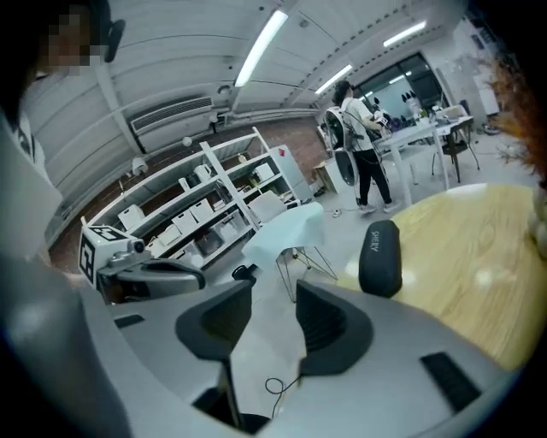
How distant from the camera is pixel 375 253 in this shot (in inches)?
6.45

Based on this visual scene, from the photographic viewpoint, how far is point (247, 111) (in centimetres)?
262.7

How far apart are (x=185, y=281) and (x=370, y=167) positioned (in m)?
1.694

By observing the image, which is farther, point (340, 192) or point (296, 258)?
point (340, 192)

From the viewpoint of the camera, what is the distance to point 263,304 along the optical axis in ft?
3.860

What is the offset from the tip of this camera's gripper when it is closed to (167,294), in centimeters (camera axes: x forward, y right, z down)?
(-0.1, -11.1, 3.5)

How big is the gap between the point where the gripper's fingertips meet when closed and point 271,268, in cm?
70.8

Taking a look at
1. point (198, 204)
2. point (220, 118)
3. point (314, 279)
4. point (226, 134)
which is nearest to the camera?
point (314, 279)

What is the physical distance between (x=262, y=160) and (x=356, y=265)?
218.8cm

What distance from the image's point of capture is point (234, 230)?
1745 millimetres

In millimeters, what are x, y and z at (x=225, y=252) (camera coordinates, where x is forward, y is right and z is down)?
(2189, -858, 672)

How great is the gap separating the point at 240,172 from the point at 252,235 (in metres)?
1.189

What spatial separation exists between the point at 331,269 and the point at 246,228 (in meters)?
1.199

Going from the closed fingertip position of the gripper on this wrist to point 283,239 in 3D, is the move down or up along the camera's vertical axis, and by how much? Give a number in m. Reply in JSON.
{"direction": "down", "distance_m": 0.077}

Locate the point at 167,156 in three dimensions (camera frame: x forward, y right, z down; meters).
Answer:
(1.784, -1.870, -1.030)

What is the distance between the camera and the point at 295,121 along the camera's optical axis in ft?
11.958

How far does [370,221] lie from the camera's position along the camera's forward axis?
4.449 feet

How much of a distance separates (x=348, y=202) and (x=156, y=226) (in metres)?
3.244

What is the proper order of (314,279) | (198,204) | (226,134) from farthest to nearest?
(226,134) → (198,204) → (314,279)

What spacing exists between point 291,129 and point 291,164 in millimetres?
1905

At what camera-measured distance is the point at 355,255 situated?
1100 mm

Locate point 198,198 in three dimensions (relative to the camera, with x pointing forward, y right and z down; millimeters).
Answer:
(2052, -1289, -285)

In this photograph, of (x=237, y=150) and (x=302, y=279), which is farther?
(x=237, y=150)

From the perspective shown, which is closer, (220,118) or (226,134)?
(220,118)

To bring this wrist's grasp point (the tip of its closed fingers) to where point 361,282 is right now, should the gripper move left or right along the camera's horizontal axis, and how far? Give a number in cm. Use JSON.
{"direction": "right", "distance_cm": 14.1}

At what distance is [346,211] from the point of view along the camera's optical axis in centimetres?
188.5

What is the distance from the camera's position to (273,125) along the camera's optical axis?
3.140 metres
